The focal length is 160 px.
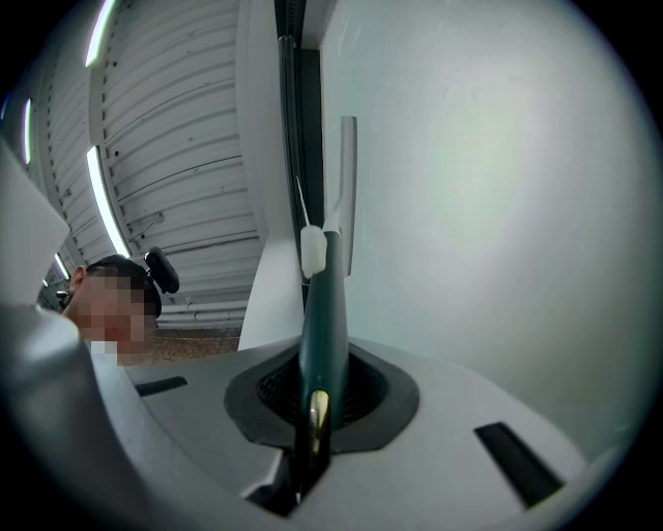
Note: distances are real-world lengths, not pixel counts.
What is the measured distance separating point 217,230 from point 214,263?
0.428 meters

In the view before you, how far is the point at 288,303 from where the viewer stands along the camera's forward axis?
24.73 inches

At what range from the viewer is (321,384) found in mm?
66

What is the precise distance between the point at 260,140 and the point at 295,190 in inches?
35.40

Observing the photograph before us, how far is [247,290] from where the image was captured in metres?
1.871

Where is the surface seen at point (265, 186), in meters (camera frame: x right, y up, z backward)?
(-0.481, 0.568, -1.074)

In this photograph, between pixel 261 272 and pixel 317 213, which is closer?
pixel 317 213

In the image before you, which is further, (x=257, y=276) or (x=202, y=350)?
(x=202, y=350)

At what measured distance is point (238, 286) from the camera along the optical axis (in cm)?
181.5

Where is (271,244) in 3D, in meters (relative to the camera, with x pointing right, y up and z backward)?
(-0.403, 0.119, -1.061)

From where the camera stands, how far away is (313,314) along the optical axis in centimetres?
9.6

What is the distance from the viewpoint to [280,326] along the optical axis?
53.4cm

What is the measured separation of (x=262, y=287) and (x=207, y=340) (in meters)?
1.664

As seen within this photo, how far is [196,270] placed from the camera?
5.109 feet

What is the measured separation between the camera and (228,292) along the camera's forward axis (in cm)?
183.1

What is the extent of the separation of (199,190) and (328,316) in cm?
174.4

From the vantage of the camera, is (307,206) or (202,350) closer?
(307,206)
